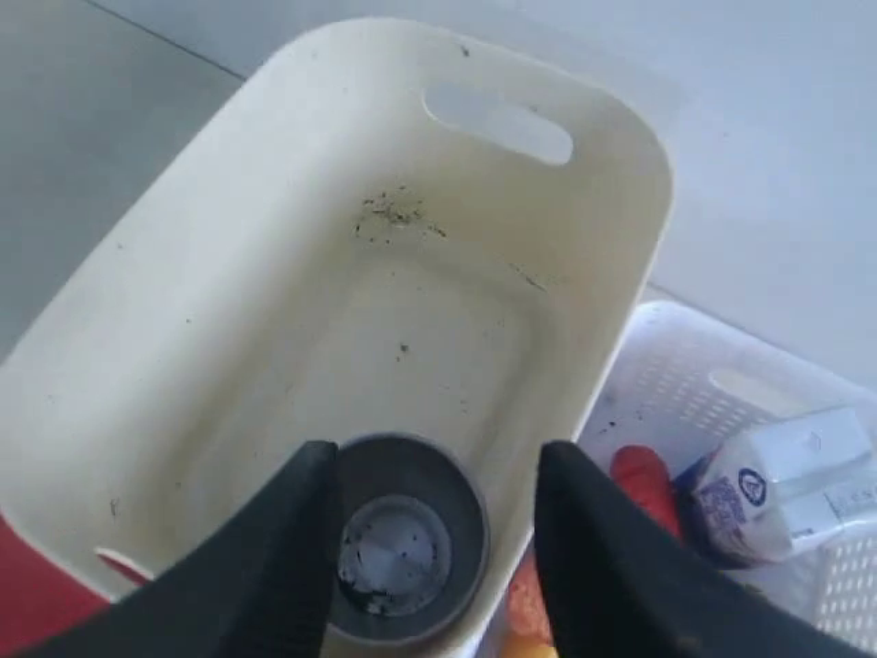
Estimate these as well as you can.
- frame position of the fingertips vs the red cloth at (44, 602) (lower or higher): Higher.
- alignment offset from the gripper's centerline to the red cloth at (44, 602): 7.0in left, 6.6in down.
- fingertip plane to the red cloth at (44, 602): 5.7in.
